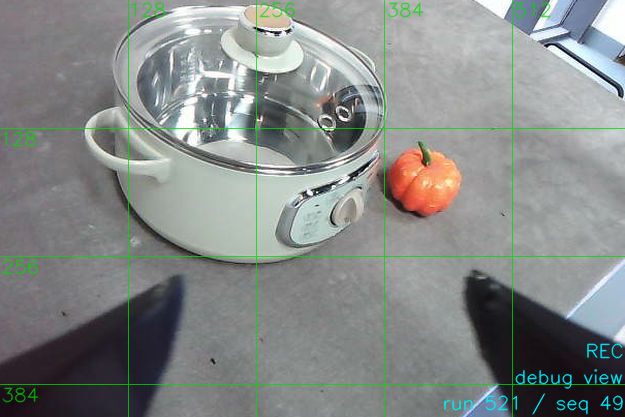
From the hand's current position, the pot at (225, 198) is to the left.
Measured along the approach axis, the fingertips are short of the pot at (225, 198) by 0.223 m.
